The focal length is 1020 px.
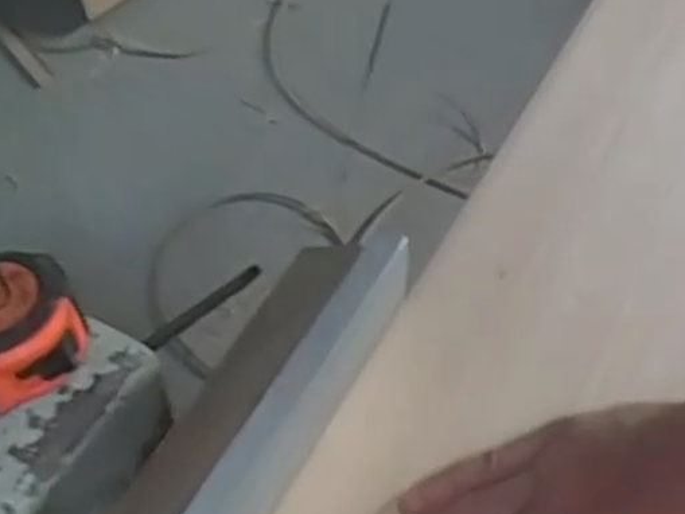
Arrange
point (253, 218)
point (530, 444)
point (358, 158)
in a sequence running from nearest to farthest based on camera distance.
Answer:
point (530, 444)
point (253, 218)
point (358, 158)

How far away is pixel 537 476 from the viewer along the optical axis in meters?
0.43

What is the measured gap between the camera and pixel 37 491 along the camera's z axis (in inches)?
17.81

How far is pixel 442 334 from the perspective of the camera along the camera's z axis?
1.643 ft

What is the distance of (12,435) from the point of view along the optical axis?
18.21 inches

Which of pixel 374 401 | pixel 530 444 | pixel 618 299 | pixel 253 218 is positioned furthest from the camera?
pixel 253 218

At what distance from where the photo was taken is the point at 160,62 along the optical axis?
2.17 metres

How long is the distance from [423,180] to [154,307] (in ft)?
1.85

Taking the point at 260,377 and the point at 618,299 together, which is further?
the point at 618,299

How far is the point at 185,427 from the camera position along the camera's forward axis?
1.562ft

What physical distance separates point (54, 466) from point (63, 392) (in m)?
0.04

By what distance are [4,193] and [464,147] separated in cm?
93.7

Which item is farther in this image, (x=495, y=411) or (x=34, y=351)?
(x=495, y=411)

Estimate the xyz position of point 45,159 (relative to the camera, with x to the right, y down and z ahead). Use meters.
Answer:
(-0.628, -0.206, 2.148)

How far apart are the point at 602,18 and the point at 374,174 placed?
55.41 inches

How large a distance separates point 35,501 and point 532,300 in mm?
262

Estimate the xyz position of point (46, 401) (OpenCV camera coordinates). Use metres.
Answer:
(-0.137, 0.067, 0.470)

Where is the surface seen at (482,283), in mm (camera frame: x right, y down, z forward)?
(72, 13, 520)

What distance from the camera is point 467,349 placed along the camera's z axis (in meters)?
0.50

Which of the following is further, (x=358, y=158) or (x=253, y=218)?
(x=358, y=158)

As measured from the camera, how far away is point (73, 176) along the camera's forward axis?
217.4 cm

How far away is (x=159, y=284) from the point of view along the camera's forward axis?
75.20 inches

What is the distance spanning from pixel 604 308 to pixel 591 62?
168 mm
